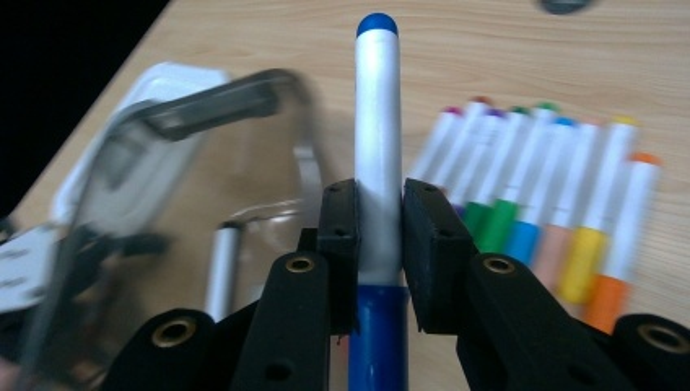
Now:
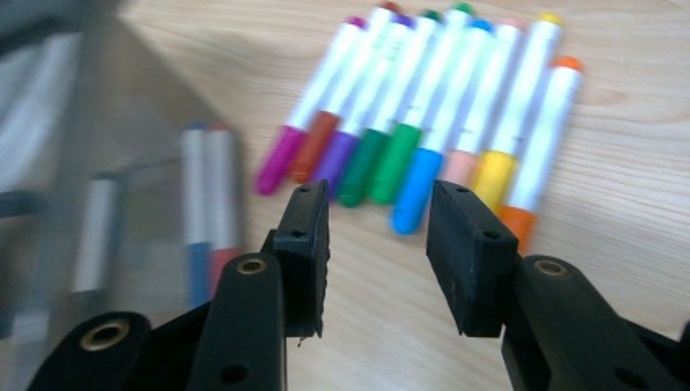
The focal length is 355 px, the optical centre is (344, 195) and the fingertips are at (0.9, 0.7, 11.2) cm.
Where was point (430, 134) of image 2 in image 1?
[527, 210]
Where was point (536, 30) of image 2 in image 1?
[615, 128]
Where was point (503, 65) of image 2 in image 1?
[588, 156]
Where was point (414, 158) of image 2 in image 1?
[514, 229]
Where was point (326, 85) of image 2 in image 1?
[430, 161]
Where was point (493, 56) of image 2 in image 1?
[579, 148]
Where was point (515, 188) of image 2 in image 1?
[607, 260]
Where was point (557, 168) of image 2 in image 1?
[643, 245]
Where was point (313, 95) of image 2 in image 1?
[420, 169]
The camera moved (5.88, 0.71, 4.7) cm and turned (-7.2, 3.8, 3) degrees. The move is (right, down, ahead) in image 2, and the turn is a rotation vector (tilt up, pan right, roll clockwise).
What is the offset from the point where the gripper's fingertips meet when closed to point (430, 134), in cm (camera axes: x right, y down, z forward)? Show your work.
Match in image 1: (527, 210)
Lens distortion: small
Corrected for the turn = (527, 210) rotated by (7.2, -3.8, -3) degrees = (498, 157)
Parallax in x = 498 - 430 = 68 px
Pixels from centre = 498 - 344 = 154 px
Depth = (focal length * move right - pixels from centre * move ahead) / parallax = (355 * 5.88 - 154 * 4.7) / 68 = (2087.4 - 723.8) / 68 = 1363.6 / 68 = 20.1 cm
Right of the camera = (x - centre x) * depth / focal length = (430 - 344) * 20.1 / 355 = 4.9 cm
Down from the camera = (y - centre y) * depth / focal length = (134 - 195) * 20.1 / 355 = -3.5 cm
Offset = (right, down, depth) - fingertips = (4.9, -3.5, 20.1) - (0.9, 0.7, 11.2) = (4.0, -4.2, 8.9) cm
Between the fingers? no
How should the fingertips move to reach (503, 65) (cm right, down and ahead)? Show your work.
Match in image 1: (588, 156)
Lens distortion: small
Corrected for the turn = (588, 156) rotated by (7.2, -3.8, -3) degrees = (557, 101)
Parallax in x = 557 - 503 = 54 px
Pixels from centre = 557 - 344 = 213 px
Depth = (focal length * move right - pixels from centre * move ahead) / parallax = (355 * 5.88 - 213 * 4.7) / 54 = (2087.4 - 1001.1) / 54 = 1086.3 / 54 = 20.1 cm
Right of the camera = (x - centre x) * depth / focal length = (503 - 344) * 20.1 / 355 = 9.0 cm
Down from the camera = (y - centre y) * depth / focal length = (65 - 195) * 20.1 / 355 = -7.4 cm
Offset = (right, down, depth) - fingertips = (9.0, -7.4, 20.1) - (0.9, 0.7, 11.2) = (8.1, -8.1, 8.9) cm
Between the fingers? no
